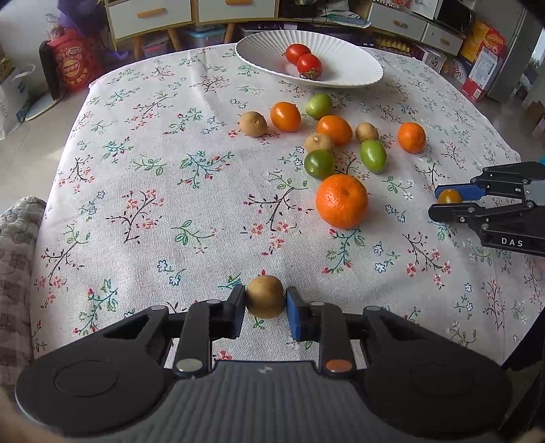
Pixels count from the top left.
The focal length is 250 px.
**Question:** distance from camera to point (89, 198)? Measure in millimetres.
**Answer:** 196 mm

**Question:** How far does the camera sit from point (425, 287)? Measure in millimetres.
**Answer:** 175 mm

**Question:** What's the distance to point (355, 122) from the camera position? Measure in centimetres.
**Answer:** 26.5 cm

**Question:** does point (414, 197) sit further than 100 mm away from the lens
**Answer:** Yes

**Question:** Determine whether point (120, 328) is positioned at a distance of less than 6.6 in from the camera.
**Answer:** Yes

